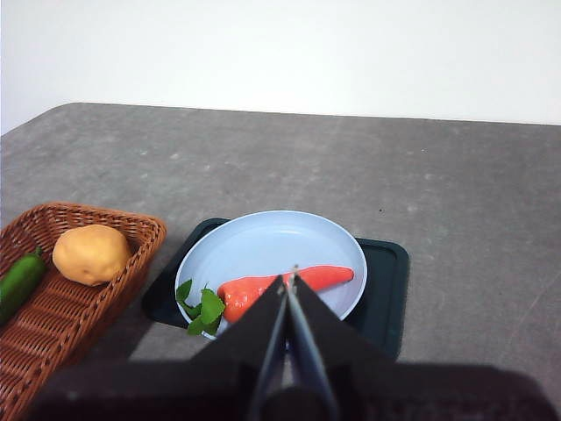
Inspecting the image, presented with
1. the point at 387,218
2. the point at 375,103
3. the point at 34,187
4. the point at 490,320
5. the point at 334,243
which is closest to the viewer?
the point at 490,320

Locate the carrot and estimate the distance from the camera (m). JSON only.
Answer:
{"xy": [249, 289], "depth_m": 0.374}

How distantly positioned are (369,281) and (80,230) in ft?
1.02

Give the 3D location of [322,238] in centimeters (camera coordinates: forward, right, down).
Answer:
(46.3, 4.1, 3.4)

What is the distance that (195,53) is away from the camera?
2.586 ft

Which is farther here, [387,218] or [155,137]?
[155,137]

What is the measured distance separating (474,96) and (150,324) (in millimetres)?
617

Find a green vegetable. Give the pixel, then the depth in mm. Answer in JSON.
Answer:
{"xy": [17, 281], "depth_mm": 413}

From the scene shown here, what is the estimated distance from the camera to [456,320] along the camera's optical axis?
37.9 cm

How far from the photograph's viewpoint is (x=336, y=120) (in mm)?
753

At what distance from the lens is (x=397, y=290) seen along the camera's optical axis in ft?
1.33

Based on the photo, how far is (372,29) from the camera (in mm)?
665

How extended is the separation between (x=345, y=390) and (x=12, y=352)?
43.7 cm

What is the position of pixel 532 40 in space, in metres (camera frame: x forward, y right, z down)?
(0.605, 0.375, -0.258)

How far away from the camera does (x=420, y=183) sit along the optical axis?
0.56 metres

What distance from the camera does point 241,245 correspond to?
470 millimetres

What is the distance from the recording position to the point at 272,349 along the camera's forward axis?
9.2 cm

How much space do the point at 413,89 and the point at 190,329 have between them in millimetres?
568

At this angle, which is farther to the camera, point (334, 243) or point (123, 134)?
point (123, 134)
